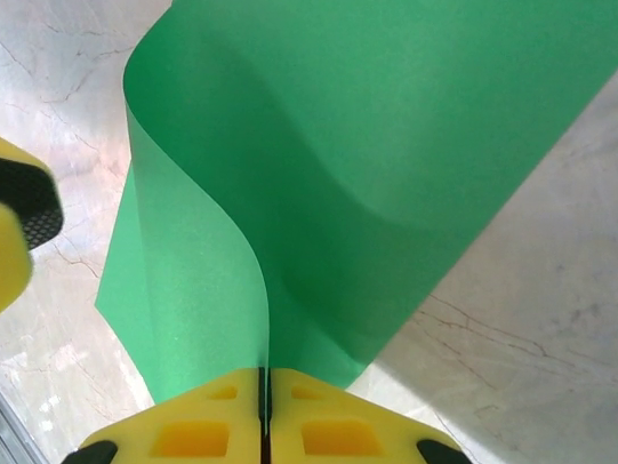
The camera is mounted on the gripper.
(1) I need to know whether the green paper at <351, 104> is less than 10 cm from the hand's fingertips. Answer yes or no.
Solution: yes
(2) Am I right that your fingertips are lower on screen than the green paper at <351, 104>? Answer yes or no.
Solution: yes
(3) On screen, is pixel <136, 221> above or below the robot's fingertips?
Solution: above
